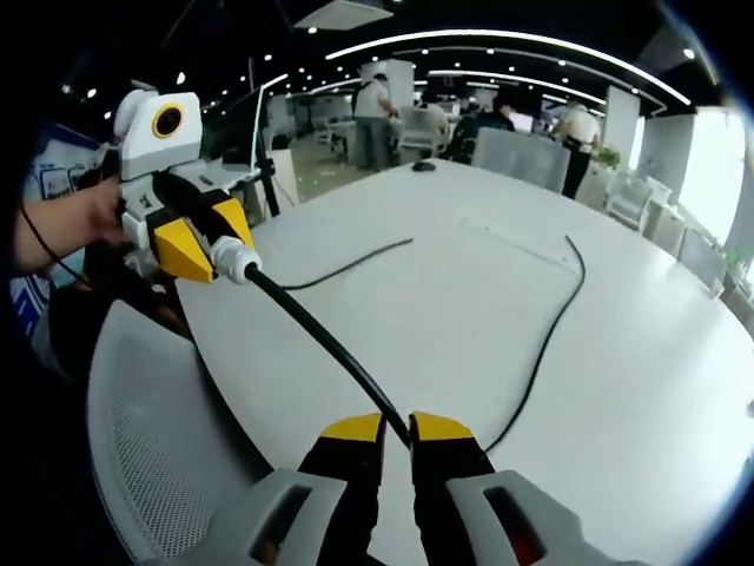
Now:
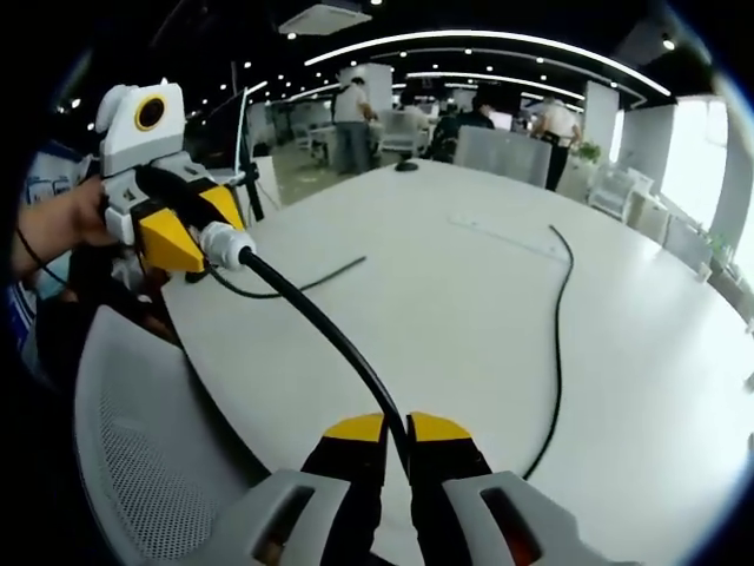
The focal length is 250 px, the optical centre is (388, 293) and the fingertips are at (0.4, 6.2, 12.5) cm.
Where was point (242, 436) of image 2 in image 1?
[245, 429]
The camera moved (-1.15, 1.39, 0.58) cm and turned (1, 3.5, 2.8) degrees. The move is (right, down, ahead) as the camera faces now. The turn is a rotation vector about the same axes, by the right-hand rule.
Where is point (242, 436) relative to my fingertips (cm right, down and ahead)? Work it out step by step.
Match in image 1: (245, 429)
Lens distortion: too large to triangulate
Estimated depth ~ 20.5 cm
Right of the camera ~ -16.0 cm
Down from the camera ~ 15.6 cm
From the fingertips = (right, down, depth) - fingertips = (-16.0, 15.6, 20.5) - (0.4, 6.2, 12.5) = (-16.4, 9.4, 8.0) cm
Between the fingers? no
